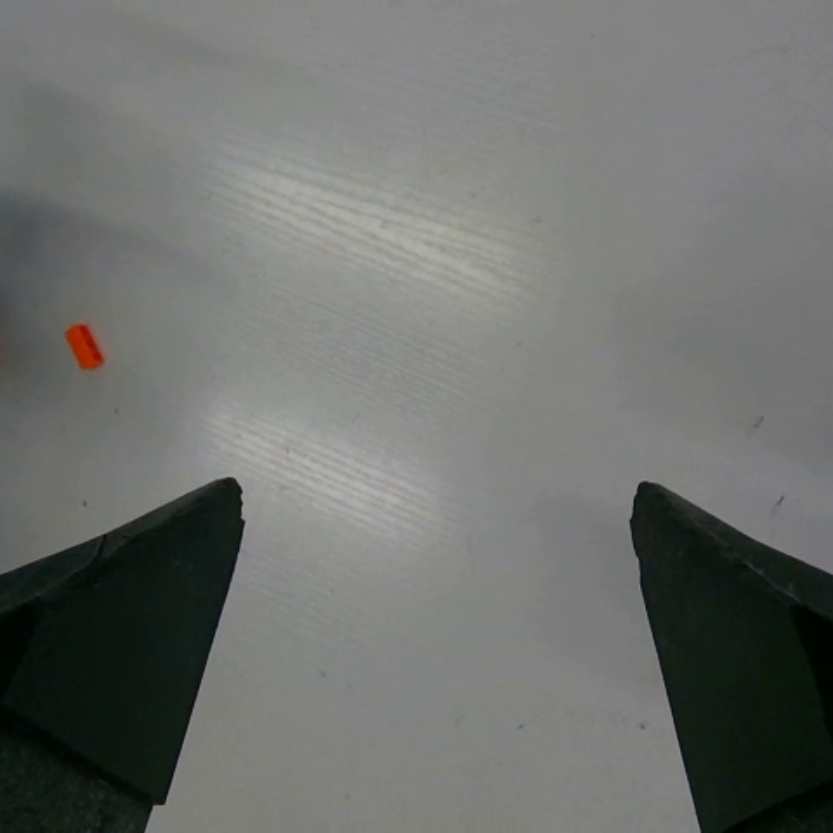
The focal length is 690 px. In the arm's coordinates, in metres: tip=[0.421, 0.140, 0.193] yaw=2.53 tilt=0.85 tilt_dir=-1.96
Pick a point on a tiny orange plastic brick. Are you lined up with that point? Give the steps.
Tiny orange plastic brick: pixel (80, 337)
Going straight down, the gripper lands at: (545, 433)
Gap right in the image: about -0.254 m
Gap up in the image: about 0.048 m
Image right, in the arm's axes = (cos(yaw), sin(yaw)) = (cos(2.53), sin(2.53)) = (-0.819, 0.574)
Image up, in the arm's axes = (-sin(yaw), cos(yaw)) = (-0.574, -0.819)
Move = gap right * image right + gap up * image up = -0.254 * (-0.819, 0.574) + 0.048 * (-0.574, -0.819) = (0.180, -0.185) m
New position = tip + move = (0.421, 0.140) + (0.180, -0.185) = (0.601, -0.045) m
Distance to move = sqrt(0.180^2 + (-0.185)^2) = 0.258 m
Lined up (within 0.02 m)? 0.258 >= 0.02, so no
